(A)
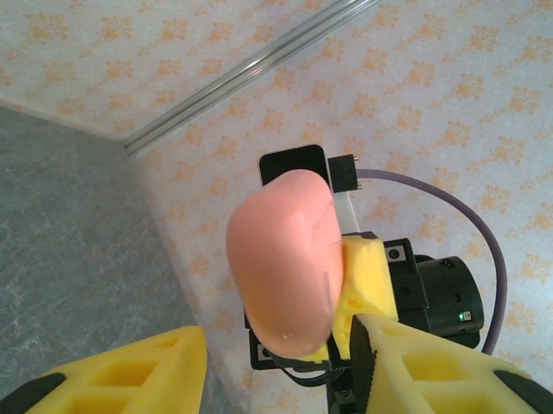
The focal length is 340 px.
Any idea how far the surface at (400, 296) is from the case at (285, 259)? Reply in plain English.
I get 12.5cm.
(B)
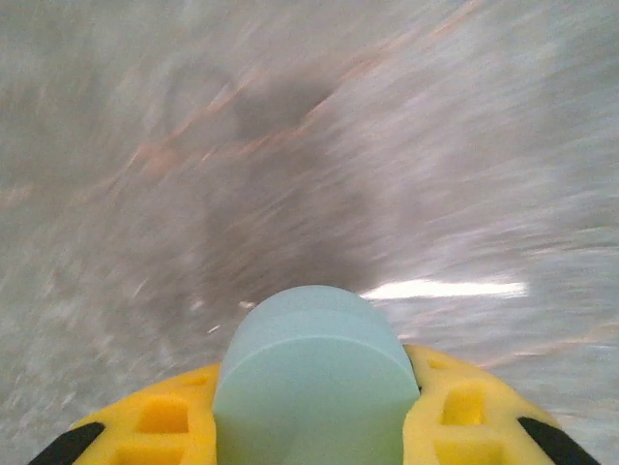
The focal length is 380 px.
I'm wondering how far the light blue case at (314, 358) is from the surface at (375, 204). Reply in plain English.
Looks like 6.3cm.
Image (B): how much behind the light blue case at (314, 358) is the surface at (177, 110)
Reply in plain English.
4.2cm.
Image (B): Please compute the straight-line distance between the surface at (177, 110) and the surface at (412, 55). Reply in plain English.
Just about 6.7cm.
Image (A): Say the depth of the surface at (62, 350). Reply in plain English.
44.3cm.
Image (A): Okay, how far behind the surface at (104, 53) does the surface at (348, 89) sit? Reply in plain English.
The gap is 16.3cm.
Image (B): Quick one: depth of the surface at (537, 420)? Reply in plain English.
6.1cm, roughly.
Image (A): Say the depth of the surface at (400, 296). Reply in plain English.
Approximately 18.3cm.
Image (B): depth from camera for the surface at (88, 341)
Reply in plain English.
12.4cm.
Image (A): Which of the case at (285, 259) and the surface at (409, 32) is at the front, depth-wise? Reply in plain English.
The case at (285, 259), it seems.
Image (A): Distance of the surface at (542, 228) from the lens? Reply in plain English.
Approximately 62.3cm.
